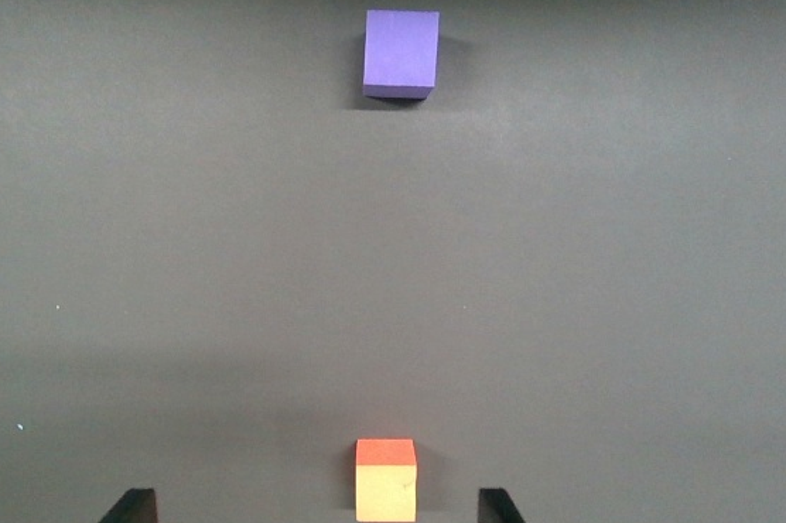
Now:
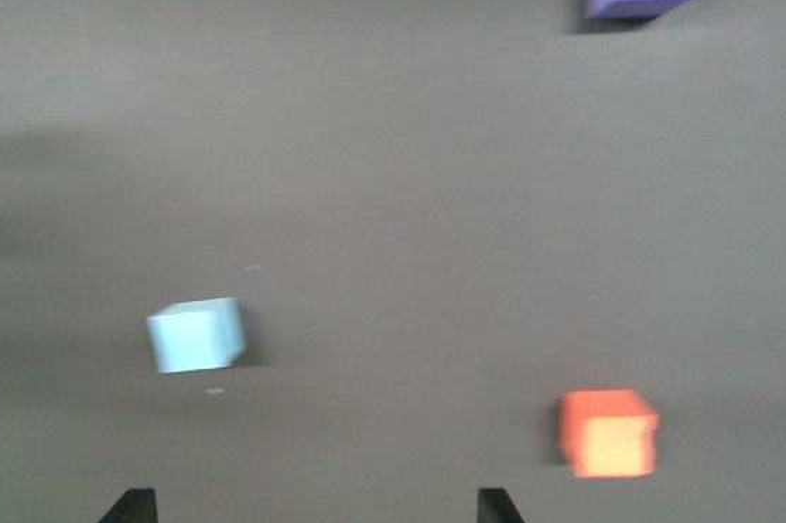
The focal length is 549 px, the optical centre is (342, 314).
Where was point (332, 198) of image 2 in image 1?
[131, 244]
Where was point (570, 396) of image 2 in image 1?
[357, 443]
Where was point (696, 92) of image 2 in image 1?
[459, 168]
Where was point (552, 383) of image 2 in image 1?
[339, 431]
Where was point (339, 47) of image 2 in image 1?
[137, 104]
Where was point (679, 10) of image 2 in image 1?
[439, 95]
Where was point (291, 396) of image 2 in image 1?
[94, 433]
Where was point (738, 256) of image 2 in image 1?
[504, 319]
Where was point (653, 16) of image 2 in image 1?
[420, 98]
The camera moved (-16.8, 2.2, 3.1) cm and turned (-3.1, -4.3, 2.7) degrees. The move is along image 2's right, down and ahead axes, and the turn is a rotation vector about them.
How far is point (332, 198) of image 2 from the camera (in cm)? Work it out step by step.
Match in image 1: (131, 244)
Lens distortion: small
Corrected for the turn = (131, 244) rotated by (3.1, 4.3, -2.7) degrees = (172, 225)
Disparity in x = 172 - 332 = -160 px
Pixels from centre = 172 - 342 = -170 px
Depth = (focal length * move right - pixels from centre * move ahead) / disparity = (549 * (-16.8) - (-170) * 3.1) / (-160) = (-9223.2 - (-527)) / (-160) = -8696.2 / (-160) = 54.4 cm
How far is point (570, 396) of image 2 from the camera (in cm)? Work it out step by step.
Match in image 1: (357, 443)
Lens distortion: small
Corrected for the turn = (357, 443) rotated by (3.1, 4.3, -2.7) degrees = (403, 411)
Disparity in x = 403 - 570 = -167 px
Pixels from centre = 403 - 342 = 61 px
Depth = (focal length * move right - pixels from centre * move ahead) / disparity = (549 * (-16.8) - 61 * 3.1) / (-167) = (-9223.2 - 189.1) / (-167) = -9412.3 / (-167) = 56.4 cm
